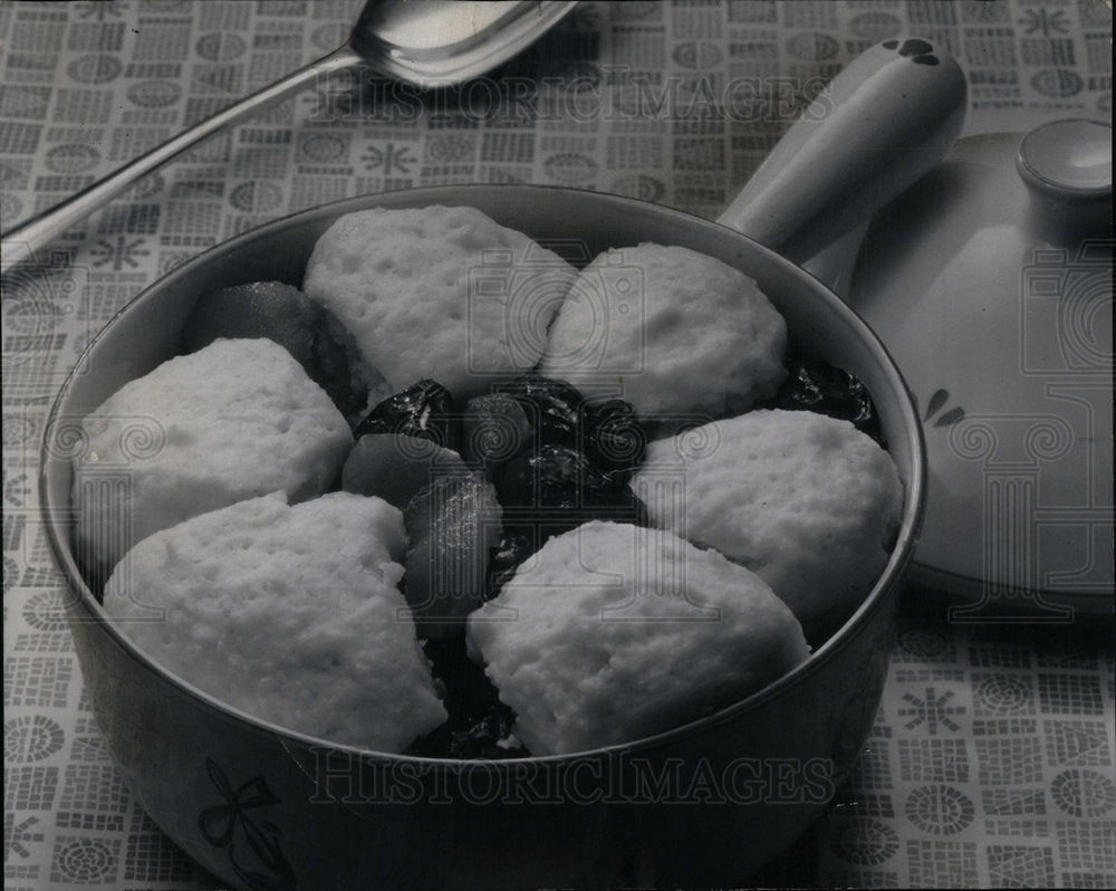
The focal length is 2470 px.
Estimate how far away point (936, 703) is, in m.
0.661
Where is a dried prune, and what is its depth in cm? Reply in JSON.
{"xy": [560, 494], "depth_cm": 57.8}
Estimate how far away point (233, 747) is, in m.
0.537
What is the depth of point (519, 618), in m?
0.548
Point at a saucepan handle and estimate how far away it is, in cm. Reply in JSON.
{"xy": [854, 150], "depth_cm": 72.1}
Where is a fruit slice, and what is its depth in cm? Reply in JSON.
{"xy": [449, 551], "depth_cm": 56.3}
